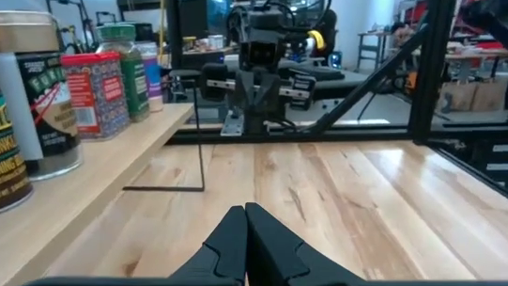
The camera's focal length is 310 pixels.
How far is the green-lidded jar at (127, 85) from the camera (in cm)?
34.8
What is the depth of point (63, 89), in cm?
22.8
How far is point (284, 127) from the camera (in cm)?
78.1
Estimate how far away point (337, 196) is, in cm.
48.7
